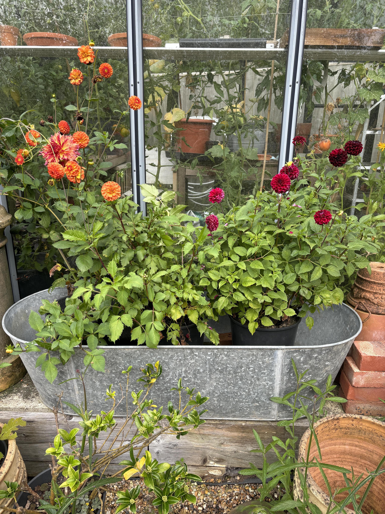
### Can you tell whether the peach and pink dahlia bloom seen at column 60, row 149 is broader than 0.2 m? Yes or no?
No.

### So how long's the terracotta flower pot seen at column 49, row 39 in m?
Around 0.25 m.

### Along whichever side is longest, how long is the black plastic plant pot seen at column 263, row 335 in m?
Around 0.25 m.

